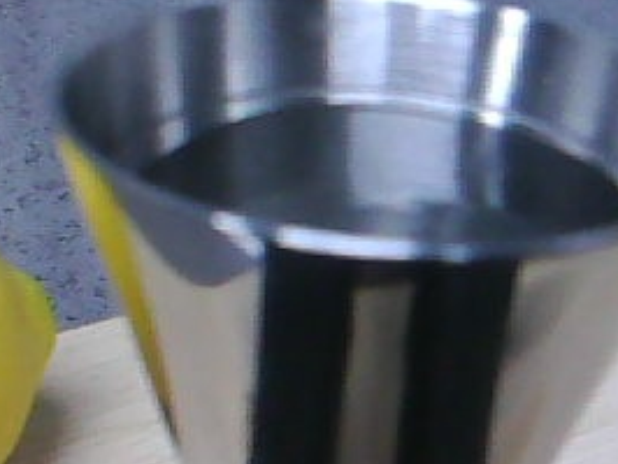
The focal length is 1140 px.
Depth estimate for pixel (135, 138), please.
approximately 90 millimetres
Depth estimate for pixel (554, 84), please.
approximately 96 millimetres
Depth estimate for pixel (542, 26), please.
approximately 96 millimetres
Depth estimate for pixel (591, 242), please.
approximately 60 millimetres
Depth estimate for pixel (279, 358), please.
approximately 64 millimetres
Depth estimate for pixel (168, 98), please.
approximately 93 millimetres
